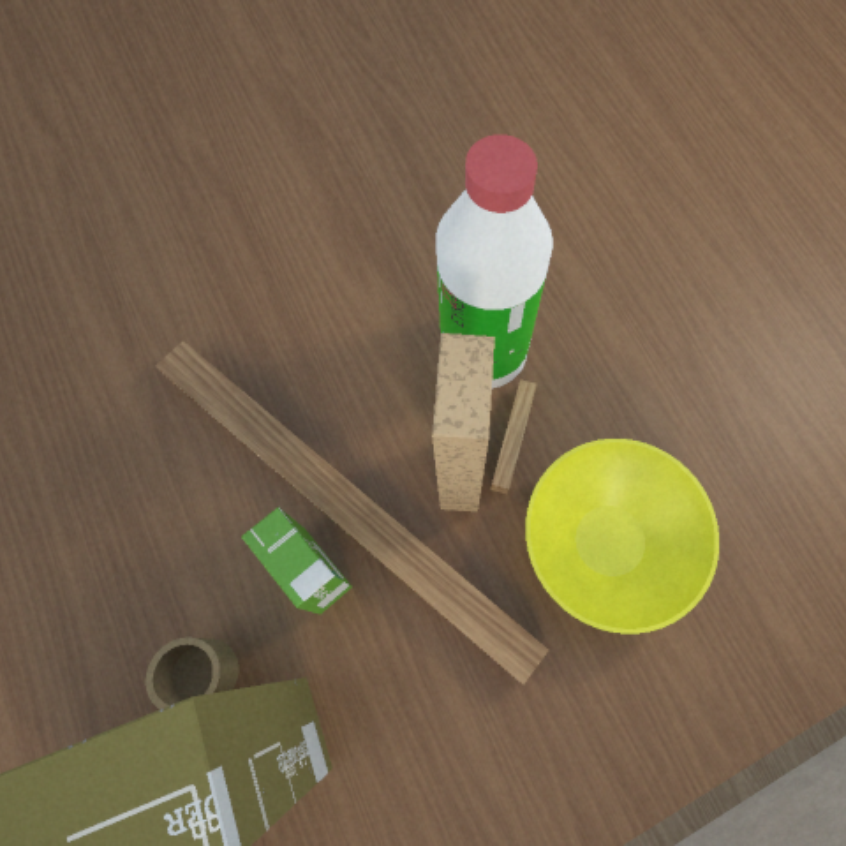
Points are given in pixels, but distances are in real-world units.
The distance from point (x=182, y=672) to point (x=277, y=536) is 4 inches.
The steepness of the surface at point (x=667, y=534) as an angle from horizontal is 41 degrees.
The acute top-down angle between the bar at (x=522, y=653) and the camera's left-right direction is 41 degrees.
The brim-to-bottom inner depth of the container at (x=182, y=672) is 1 inch.
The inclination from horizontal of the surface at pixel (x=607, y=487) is 41 degrees.
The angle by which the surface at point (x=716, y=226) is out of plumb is 90 degrees.
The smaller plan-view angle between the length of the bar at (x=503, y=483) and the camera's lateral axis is 73 degrees.
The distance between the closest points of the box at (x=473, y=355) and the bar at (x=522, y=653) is 1 inch.
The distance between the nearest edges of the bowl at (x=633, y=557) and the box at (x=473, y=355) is 1 inch.
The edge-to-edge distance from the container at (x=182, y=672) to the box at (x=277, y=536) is 2 inches.
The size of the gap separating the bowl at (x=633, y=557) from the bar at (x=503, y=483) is 1 inch.
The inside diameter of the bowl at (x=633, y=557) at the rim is 4 inches.
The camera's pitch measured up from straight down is 19 degrees.
